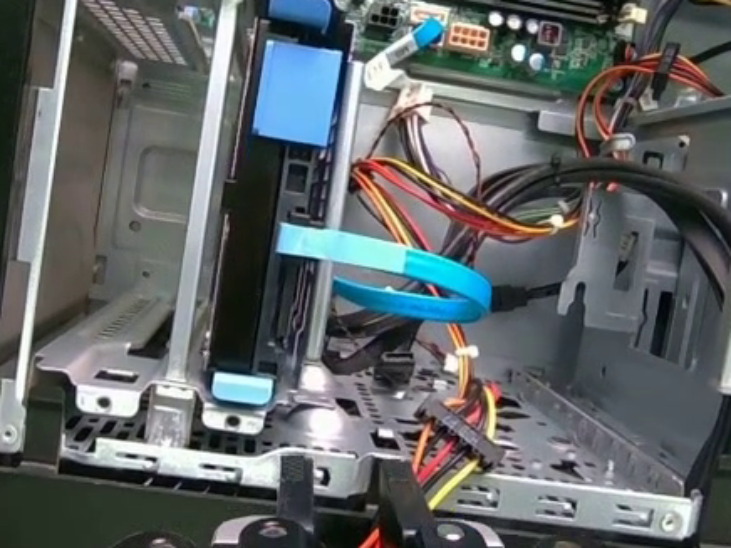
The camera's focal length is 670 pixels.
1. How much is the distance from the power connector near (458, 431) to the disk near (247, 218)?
Roughly 3.2 inches.
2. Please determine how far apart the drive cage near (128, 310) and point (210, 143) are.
4.9 inches
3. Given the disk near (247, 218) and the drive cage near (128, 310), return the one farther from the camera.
The drive cage is the more distant one.
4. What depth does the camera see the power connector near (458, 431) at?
Looks like 7.1 inches.
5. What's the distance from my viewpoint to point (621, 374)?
The camera is 12.4 inches from point (621, 374).
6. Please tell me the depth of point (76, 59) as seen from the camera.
9.2 inches, roughly.
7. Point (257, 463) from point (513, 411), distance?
approx 6.1 inches
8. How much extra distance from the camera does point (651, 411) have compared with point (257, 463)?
Point (651, 411) sits 4.4 inches further back.
